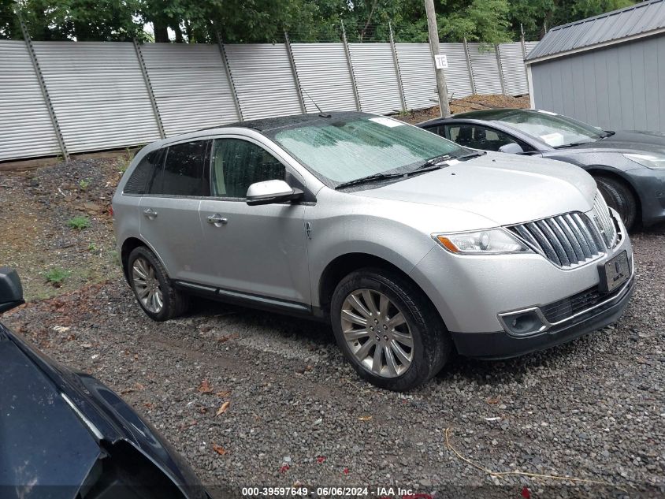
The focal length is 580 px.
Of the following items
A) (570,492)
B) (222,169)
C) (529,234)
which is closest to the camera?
(570,492)

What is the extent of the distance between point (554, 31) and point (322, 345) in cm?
1031

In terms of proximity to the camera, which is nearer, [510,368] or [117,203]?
[510,368]

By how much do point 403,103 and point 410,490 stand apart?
56.0 feet

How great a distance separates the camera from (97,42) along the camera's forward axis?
1175 cm

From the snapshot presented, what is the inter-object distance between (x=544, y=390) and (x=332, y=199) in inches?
68.9

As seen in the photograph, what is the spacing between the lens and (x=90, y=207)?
9997mm

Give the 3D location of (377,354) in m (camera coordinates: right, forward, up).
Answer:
(0.29, 3.68, -0.66)

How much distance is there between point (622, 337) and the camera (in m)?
3.92

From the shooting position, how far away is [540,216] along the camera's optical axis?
342 cm

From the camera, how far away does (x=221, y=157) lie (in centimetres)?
473

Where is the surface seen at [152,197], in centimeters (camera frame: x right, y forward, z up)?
(-168, 544, 49)

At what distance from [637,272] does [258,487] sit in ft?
13.0

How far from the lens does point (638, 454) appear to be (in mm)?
2751

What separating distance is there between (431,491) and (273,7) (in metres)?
13.2

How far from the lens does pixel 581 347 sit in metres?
3.86

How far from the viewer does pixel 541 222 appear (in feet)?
11.2

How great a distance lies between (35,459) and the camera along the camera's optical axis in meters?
1.55

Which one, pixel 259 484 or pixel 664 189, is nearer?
pixel 259 484

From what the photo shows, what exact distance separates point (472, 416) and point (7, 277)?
244 centimetres

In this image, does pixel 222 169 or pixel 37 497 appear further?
pixel 222 169

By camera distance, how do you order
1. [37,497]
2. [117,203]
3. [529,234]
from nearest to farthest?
[37,497]
[529,234]
[117,203]

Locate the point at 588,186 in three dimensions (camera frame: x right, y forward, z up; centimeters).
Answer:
(175, 399, 43)
